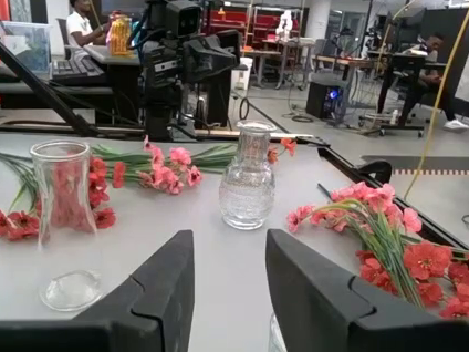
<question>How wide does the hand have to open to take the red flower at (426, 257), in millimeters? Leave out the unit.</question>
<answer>45</answer>
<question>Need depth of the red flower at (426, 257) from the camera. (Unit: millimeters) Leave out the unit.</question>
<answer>360</answer>
